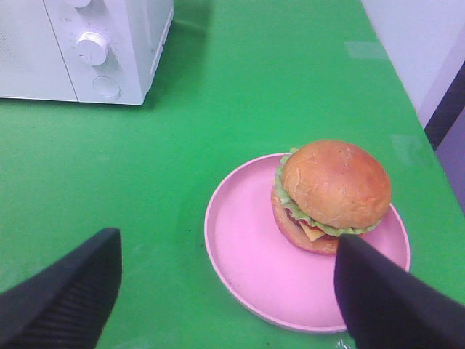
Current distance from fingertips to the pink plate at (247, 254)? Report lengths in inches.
Around 10.4 in.
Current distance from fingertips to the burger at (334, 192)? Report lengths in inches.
Around 8.9 in.
